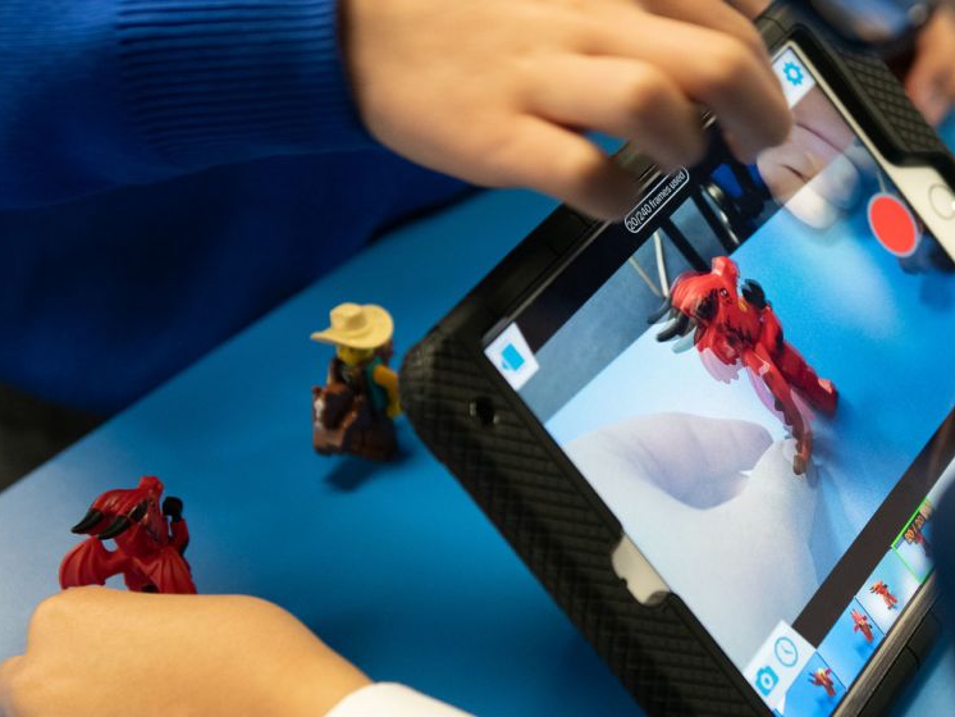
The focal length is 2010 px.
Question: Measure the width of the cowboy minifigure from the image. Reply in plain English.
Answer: 22 mm, roughly.

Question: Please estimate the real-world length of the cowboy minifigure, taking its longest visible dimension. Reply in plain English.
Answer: I'd put the cowboy minifigure at 43 mm.

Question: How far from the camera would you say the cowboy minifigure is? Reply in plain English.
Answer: Roughly 575 mm from the viewpoint.

